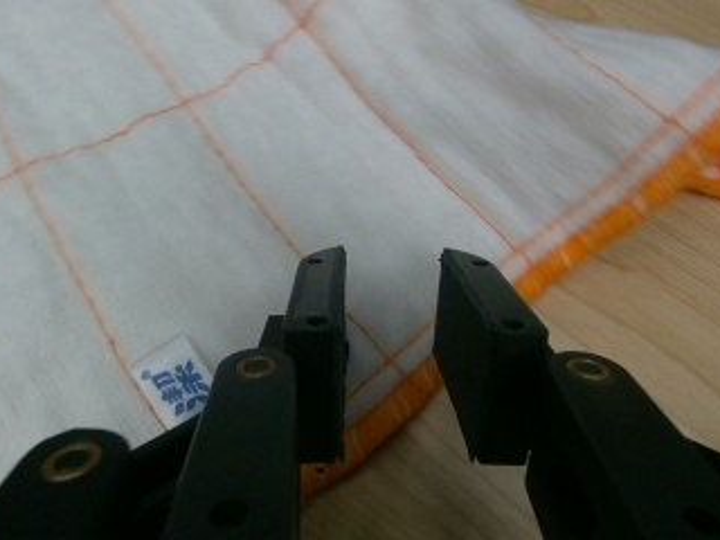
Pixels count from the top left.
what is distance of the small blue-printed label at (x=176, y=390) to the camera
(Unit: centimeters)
9.1 cm
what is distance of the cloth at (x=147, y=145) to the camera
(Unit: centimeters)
13.3 cm
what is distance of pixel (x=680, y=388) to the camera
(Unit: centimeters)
12.1 cm
